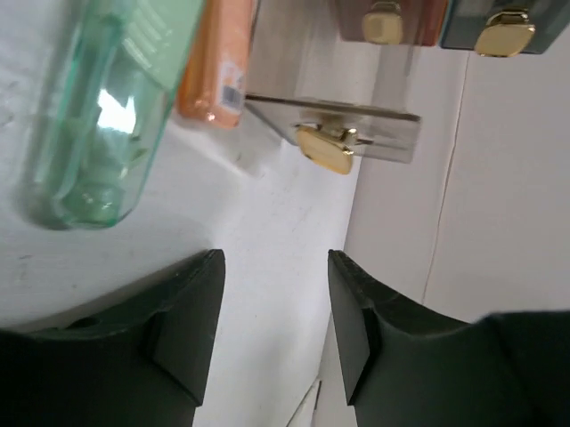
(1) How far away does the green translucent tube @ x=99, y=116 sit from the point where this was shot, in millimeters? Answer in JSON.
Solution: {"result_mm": 75}
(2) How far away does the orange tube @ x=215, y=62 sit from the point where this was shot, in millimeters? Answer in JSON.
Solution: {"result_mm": 104}
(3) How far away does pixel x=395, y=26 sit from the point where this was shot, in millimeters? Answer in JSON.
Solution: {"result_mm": 230}
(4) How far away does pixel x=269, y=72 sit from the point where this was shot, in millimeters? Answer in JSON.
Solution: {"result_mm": 170}
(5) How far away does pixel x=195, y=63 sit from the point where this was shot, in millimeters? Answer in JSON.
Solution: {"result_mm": 103}
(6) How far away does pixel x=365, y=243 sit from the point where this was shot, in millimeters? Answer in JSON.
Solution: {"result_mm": 582}
